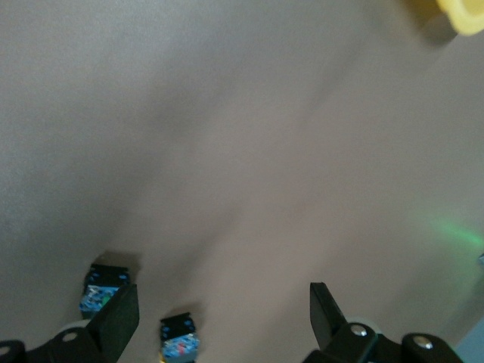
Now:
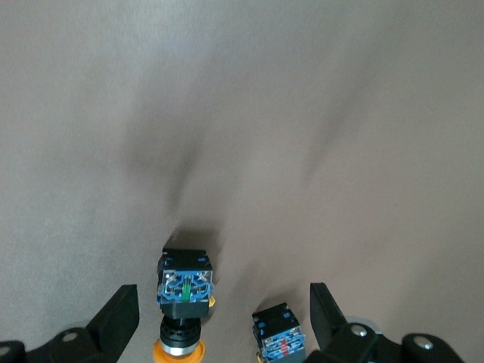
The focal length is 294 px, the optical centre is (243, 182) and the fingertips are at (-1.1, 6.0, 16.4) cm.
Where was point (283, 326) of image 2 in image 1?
[182, 331]
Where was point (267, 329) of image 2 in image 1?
[169, 333]
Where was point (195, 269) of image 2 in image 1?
[115, 286]
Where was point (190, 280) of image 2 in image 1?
[109, 294]
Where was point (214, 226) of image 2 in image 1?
[138, 250]
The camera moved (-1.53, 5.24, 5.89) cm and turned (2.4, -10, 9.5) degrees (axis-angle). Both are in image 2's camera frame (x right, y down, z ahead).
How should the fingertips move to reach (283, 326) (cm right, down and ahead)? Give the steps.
Match in image 1: (182, 331)
Lens distortion: small
Corrected for the turn = (182, 331) rotated by (-2.4, 10, -9.5) degrees = (260, 349)
Disparity in x = 260 − 283 = -23 px
Pixels from centre = 260 − 243 = 17 px
Depth = (focal length × move right − pixels from centre × move ahead) / disparity = (294 × (-1.53) − 17 × 5.89) / (-23) = (-449.82 − 100.13) / (-23) = -549.95 / (-23) = 23.9 cm
Right of the camera = (x − centre x) × depth / focal length = (283 − 243) × 23.9 / 294 = 3.3 cm
Down from the camera = (y − centre y) × depth / focal length = (326 − 182) × 23.9 / 294 = 11.7 cm
Offset = (right, down, depth) − fingertips = (3.3, 11.7, 23.9) − (-1.1, 6.0, 16.4) = (4.4, 5.7, 7.5) cm
Would the fingertips close on that exact spot? no
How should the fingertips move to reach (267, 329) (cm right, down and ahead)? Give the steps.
Match in image 1: (169, 333)
Lens distortion: small
Corrected for the turn = (169, 333) rotated by (-2.4, 10, -9.5) degrees = (247, 352)
Disparity in y = 352 − 329 = 23 px
Pixels from centre = 352 − 182 = 170 px
Depth = (focal length × move down − pixels from centre × move ahead) / disparity = (294 × 5.24 − 170 × 5.89) / 23 = (1540.56 − 1001.3) / 23 = 539.26 / 23 = 23.4 cm
Right of the camera = (x − centre x) × depth / focal length = (267 − 243) × 23.4 / 294 = 1.9 cm
Down from the camera = (y − centre y) × depth / focal length = (329 − 182) × 23.4 / 294 = 11.7 cm
Offset = (right, down, depth) − fingertips = (1.9, 11.7, 23.4) − (-1.1, 6.0, 16.4) = (3.0, 5.7, 7.0) cm
Would the fingertips close on that exact spot? no
